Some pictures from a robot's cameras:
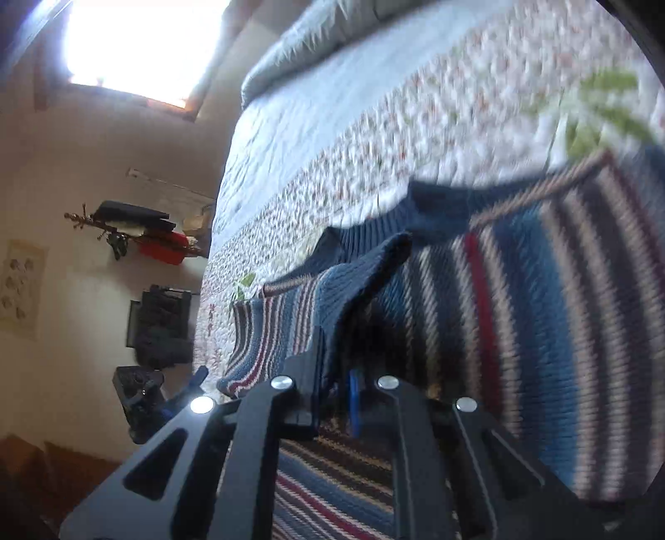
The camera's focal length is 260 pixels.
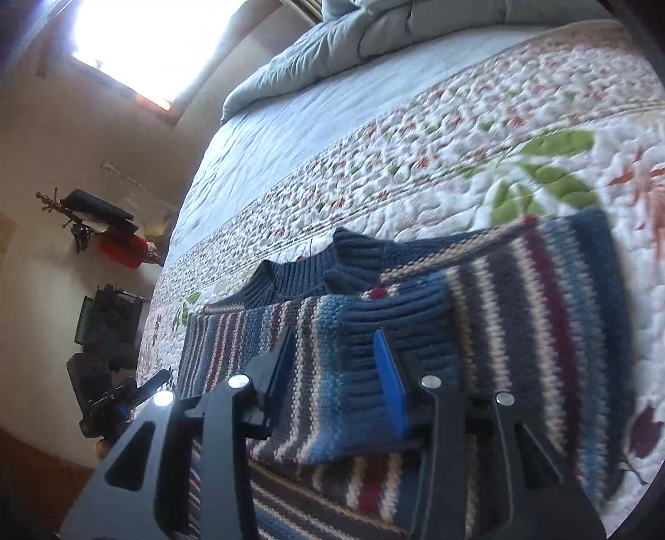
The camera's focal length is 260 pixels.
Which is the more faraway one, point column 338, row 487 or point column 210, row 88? Point column 210, row 88
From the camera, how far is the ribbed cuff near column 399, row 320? 153 millimetres
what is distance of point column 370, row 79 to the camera 380 millimetres
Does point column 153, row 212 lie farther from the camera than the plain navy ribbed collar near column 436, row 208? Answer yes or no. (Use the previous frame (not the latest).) Yes
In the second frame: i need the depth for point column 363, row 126 312 millimetres
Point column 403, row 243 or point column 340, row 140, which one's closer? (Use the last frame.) Point column 403, row 243
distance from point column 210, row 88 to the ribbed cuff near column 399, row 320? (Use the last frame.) 2070 millimetres
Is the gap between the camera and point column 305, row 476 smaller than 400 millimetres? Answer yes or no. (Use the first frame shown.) Yes
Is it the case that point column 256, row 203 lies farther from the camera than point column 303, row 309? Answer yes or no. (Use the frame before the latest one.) Yes
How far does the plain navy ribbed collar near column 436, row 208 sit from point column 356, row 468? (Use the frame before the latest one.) 218 millimetres
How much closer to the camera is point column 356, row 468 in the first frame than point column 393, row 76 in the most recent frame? 159 millimetres
